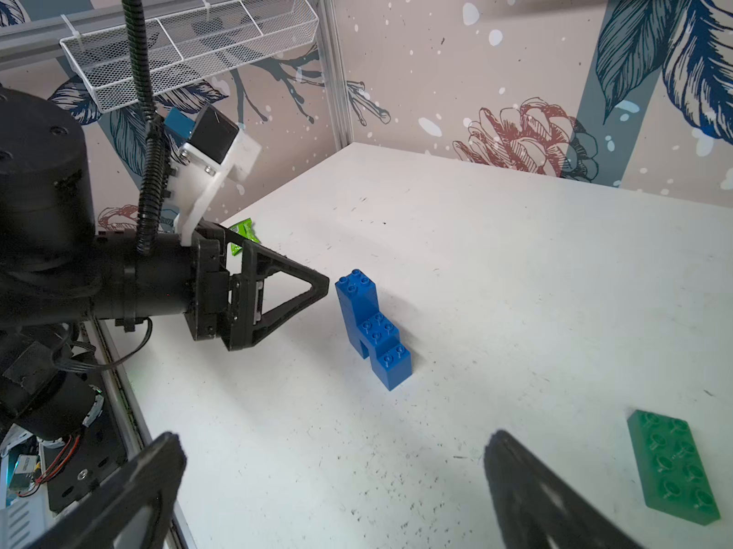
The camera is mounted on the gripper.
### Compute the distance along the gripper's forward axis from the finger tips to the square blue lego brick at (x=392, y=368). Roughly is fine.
18 cm

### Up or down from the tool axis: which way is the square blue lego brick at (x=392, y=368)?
down

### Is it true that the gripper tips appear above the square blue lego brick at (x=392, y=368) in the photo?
no

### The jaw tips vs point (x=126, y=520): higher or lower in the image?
higher

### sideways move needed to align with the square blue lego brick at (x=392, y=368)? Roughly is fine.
right 6 cm

